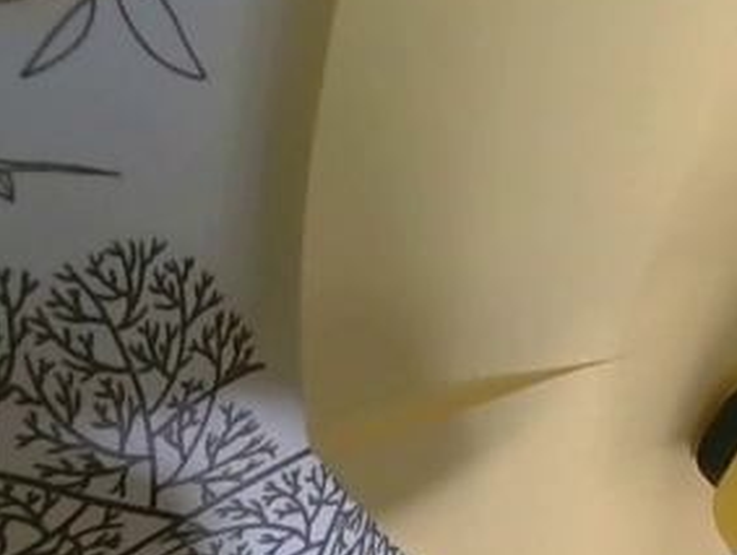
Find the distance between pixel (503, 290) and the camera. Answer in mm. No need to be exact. It's 112 mm away.
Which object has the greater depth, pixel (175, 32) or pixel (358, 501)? The farther one is pixel (358, 501).
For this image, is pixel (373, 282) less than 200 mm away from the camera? yes
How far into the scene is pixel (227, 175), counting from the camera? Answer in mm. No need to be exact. Pixel (227, 175) sits about 87 mm away.
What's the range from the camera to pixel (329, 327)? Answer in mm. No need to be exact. It's roughly 99 mm from the lens.
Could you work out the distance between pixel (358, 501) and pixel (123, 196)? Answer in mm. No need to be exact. The distance is about 44 mm.
